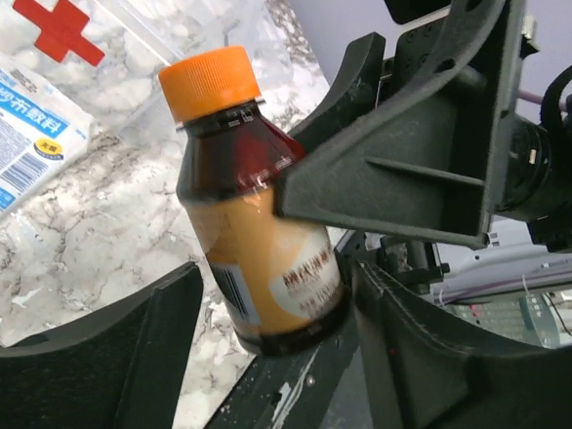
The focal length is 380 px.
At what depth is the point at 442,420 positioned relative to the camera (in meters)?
0.06

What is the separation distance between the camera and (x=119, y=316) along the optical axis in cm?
9.0

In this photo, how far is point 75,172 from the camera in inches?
12.14

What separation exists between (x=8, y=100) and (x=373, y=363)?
0.30 m

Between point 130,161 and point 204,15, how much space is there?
0.26m

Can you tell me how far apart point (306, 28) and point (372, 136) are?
2.249ft

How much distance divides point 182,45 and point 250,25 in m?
0.17

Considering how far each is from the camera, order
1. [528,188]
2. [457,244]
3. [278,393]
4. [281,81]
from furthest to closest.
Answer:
1. [281,81]
2. [278,393]
3. [528,188]
4. [457,244]

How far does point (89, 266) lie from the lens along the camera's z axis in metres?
0.30

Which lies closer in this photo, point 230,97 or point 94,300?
point 230,97

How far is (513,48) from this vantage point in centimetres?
14.3

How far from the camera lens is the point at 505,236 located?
0.45 metres

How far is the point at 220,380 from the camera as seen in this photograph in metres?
0.36

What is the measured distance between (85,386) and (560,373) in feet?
0.23

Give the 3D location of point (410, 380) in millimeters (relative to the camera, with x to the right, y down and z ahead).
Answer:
(26, 34, 77)

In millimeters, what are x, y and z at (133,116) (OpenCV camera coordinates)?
(-145, -93, 366)

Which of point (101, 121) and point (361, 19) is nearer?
point (101, 121)

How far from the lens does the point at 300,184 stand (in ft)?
0.37

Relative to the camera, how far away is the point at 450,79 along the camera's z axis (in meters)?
0.14

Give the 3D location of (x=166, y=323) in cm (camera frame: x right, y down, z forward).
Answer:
(-3.3, 3.0, 10.6)

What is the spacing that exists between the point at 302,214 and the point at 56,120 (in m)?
0.26

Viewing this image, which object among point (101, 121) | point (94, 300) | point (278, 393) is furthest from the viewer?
point (278, 393)
